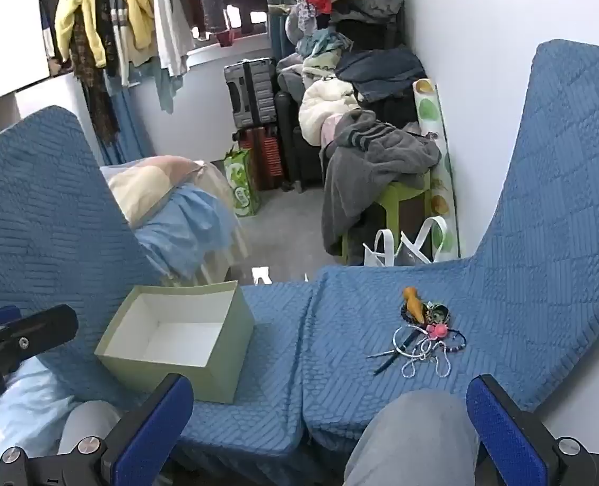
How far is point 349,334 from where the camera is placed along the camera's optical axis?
21.20 inches

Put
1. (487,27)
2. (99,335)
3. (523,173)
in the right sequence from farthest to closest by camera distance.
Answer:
(487,27) > (99,335) > (523,173)

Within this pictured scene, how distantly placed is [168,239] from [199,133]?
76.18 inches

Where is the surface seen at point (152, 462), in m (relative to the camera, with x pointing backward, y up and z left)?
(-0.071, -0.061, 0.044)

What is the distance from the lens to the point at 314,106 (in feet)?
4.643

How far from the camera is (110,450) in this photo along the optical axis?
0.060 meters

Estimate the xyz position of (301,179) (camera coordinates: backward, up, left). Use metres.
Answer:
(-1.901, 0.376, -0.006)

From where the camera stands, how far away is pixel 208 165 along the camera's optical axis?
1.093 metres

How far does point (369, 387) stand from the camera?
0.447 m

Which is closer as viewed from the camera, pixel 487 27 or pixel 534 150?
pixel 534 150

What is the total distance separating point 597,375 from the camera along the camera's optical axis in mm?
288

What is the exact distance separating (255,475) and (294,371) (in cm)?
23.1

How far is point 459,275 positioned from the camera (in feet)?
2.023

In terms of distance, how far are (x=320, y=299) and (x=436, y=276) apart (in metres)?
0.245

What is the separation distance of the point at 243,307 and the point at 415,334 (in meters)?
0.298

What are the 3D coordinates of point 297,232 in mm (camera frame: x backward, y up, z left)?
(-1584, 49, 8)

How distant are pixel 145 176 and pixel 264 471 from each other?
0.723 meters

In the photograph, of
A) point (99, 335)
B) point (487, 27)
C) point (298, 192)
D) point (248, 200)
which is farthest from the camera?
point (298, 192)

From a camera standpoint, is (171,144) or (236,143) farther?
(171,144)

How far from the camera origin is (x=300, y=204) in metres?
1.811

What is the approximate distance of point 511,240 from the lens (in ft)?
1.592

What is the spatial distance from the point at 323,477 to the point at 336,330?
0.997 ft

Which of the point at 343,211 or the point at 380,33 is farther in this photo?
the point at 380,33
